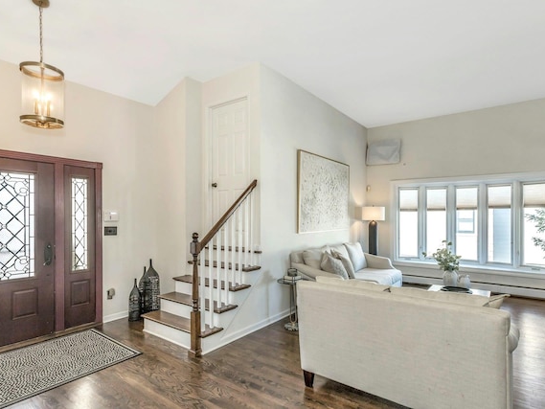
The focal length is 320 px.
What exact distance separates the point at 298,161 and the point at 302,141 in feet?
1.12

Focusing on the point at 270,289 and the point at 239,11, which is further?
the point at 270,289

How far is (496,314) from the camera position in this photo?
177 cm

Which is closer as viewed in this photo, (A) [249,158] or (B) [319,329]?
(B) [319,329]

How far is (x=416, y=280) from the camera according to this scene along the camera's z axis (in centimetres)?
610

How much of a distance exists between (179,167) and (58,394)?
277cm

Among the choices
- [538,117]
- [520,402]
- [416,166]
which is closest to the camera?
[520,402]

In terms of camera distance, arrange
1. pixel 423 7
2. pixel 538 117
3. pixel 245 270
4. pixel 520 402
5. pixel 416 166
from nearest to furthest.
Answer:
1. pixel 520 402
2. pixel 423 7
3. pixel 245 270
4. pixel 538 117
5. pixel 416 166

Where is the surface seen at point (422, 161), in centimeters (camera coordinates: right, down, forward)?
(291, -83, 608)

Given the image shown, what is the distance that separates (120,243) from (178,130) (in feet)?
5.68

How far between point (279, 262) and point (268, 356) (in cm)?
133

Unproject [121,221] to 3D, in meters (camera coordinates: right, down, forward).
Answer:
(-2.05, 0.23, 4.39)

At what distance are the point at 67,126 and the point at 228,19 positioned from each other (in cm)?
237

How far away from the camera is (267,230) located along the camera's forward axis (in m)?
4.07

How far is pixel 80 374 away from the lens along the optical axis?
9.28 feet

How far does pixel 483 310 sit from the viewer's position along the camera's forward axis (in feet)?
5.95

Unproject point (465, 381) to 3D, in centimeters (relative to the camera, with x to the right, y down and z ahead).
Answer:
(114, 105, 186)

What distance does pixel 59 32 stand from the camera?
3.26m

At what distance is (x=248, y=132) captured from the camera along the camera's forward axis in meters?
4.13

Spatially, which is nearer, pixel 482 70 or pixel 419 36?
pixel 419 36

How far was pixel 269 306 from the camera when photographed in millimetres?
4069

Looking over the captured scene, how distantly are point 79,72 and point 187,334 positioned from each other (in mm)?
3287

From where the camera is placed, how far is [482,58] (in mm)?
3817
